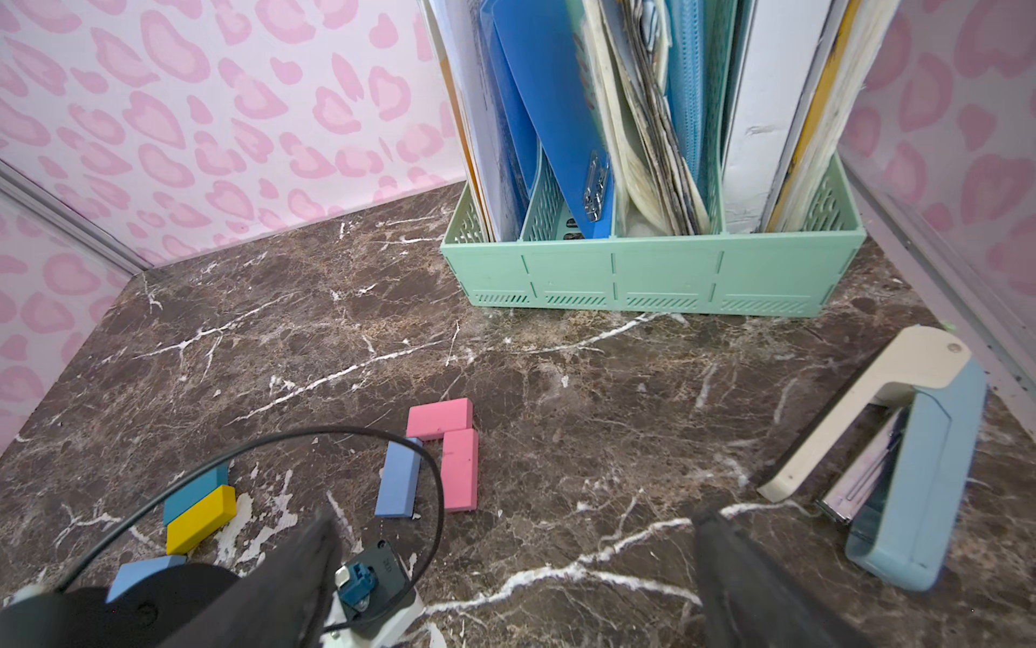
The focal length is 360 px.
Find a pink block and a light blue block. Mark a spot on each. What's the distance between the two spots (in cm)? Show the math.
Pink block: pixel (433, 419), depth ≈ 34.1 cm
Light blue block: pixel (131, 568), depth ≈ 34.6 cm
Difference in the image plane ≈ 32.0 cm
Depth difference = 34.6 − 34.1 = 0.5 cm
Straight-line distance = √(difference in the image plane² + depth difference²) = √(32.0² + 0.5²) = 32.0 cm
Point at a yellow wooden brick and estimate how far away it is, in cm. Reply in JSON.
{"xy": [213, 511], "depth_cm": 35.4}
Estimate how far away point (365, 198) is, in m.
0.634
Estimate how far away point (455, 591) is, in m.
0.276
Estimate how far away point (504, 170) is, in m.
0.315
